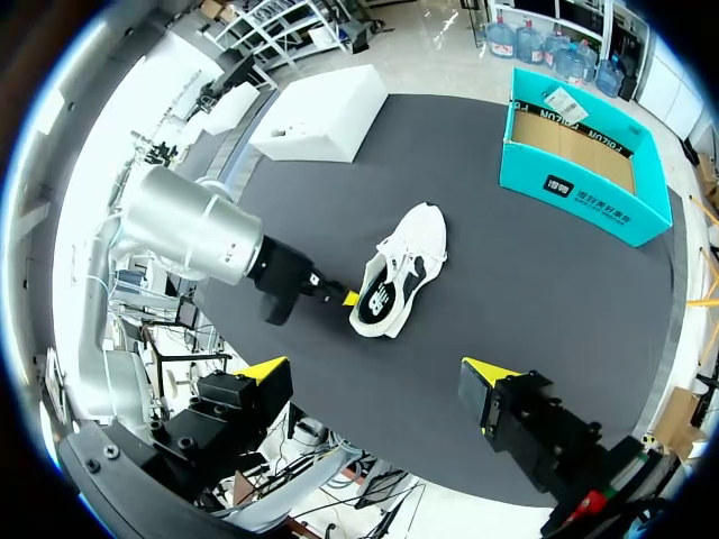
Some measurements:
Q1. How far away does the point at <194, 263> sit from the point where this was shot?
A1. Roughly 21.5 cm from the viewpoint.

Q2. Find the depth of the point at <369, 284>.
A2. Roughly 44.2 cm from the viewpoint.

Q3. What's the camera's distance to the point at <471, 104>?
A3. 50.4 cm or so.

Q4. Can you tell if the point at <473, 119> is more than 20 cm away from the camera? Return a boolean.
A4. True

